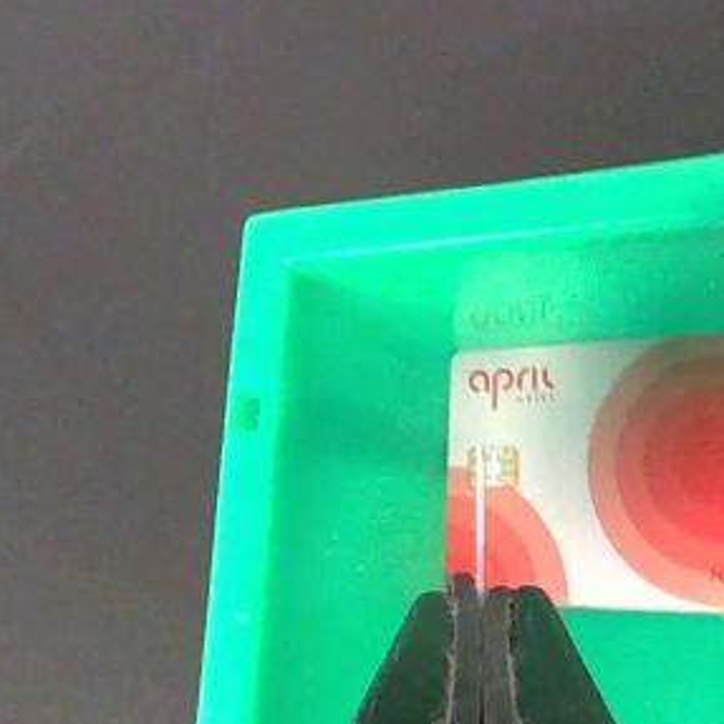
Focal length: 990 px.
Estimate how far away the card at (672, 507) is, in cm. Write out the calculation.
Real size ≈ 5.3 cm
Edges: (672, 339), (672, 609)
Size in pixels = 609 - 339 = 270 px
Distance from the camera = focal length * real size / size in pixels = 990 * 5.3 / 270 = 19.4 cm
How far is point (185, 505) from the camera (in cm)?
25.9
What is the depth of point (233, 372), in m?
0.166
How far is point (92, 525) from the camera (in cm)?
27.0
